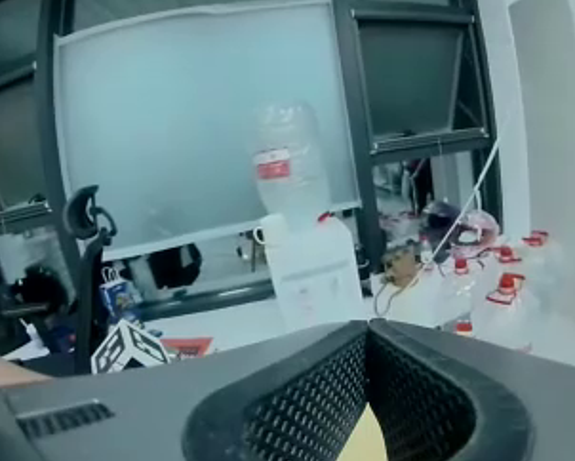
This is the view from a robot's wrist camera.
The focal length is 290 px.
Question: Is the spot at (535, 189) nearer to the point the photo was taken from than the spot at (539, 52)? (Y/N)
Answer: N

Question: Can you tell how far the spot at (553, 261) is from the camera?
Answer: 1.15 meters

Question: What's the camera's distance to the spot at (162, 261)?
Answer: 1.99 meters

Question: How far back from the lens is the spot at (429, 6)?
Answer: 1.24 meters

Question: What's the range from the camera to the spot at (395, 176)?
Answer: 1.97 meters

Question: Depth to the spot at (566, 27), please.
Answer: 0.70 meters

